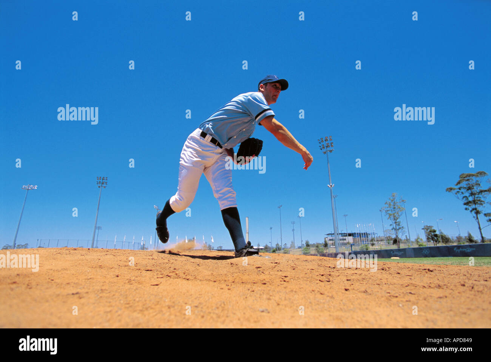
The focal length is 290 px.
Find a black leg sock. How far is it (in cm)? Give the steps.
Location: (233, 226)
Endpoints: (227, 207), (240, 248)
Size in pixels = √((240 - 227)² + (248 - 207)²) = 43 px
True size ≈ 35.5 cm
Distance = focal length × true size / size in pixels = 290 × 35.5 / 43 = 239.4 cm
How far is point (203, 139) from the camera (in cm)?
243.8
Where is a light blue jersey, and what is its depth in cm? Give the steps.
Location: (237, 119)
Endpoints: (211, 135), (265, 100)
Size in pixels = √((265 - 211)² + (135 - 100)²) = 64 px
True size ≈ 54.0 cm
Distance = focal length × true size / size in pixels = 290 × 54.0 / 64 = 244.7 cm
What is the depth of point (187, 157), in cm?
251.1
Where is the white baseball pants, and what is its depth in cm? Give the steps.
Location: (199, 165)
Endpoints: (198, 129), (220, 209)
Size in pixels = √((220 - 198)² + (209 - 129)²) = 83 px
True size ≈ 73.2 cm
Distance = focal length × true size / size in pixels = 290 × 73.2 / 83 = 255.8 cm
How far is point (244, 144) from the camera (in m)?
2.593
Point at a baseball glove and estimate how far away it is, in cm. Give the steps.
Location: (247, 150)
Endpoints: (232, 157), (262, 142)
Size in pixels = √((262 - 232)² + (157 - 142)²) = 34 px
True size ≈ 30.1 cm
Distance = focal length × true size / size in pixels = 290 × 30.1 / 34 = 256.7 cm
